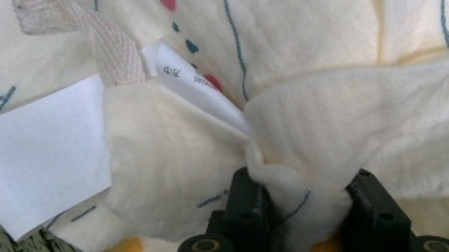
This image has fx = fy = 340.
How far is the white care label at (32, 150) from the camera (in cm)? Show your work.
Actual span: about 3.2 cm
Edges: (15, 109), (60, 213)
Apparent span = sqrt((60 - 15)^2 + (213 - 109)^2) = 113 px
Depth = focal length * actual span / apparent span = 340 * 3.2 / 113 = 9.6 cm
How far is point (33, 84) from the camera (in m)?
0.10
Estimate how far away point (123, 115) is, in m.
0.10
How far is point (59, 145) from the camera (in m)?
0.10
